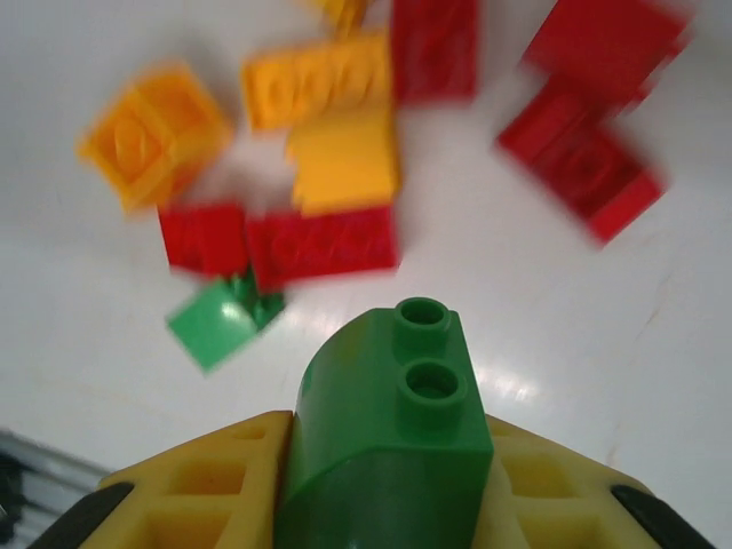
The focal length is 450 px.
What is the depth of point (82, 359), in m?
0.26
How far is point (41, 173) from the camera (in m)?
0.24
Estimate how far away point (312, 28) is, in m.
0.19
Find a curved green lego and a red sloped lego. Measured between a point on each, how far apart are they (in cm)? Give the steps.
Curved green lego: at (392, 446), depth ≈ 5.4 cm
Red sloped lego: at (293, 246), depth ≈ 19.8 cm
Difference in the image plane ≈ 4.8 cm
Depth difference = 19.8 - 5.4 = 14.4 cm
Distance = sqrt(difference in the image plane^2 + depth difference^2) = sqrt(4.8^2 + 14.4^2) = 15.2 cm
